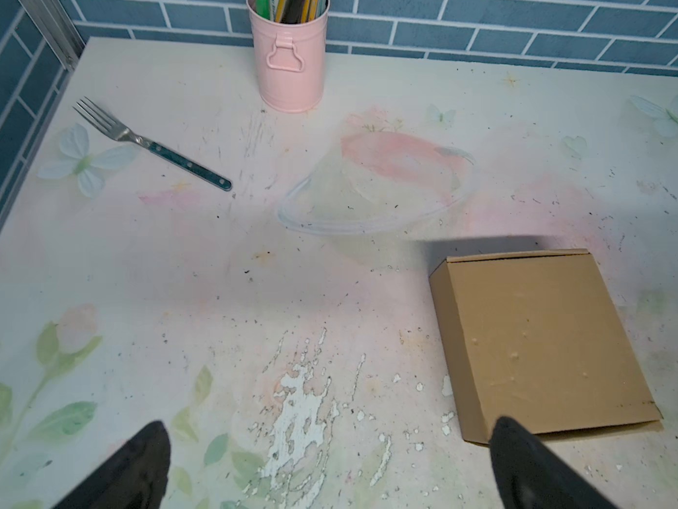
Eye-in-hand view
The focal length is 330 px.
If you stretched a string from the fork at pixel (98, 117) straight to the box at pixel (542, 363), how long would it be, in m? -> around 0.582 meters
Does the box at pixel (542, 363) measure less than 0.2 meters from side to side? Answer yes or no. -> yes
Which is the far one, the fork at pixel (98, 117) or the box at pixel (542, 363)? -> the fork
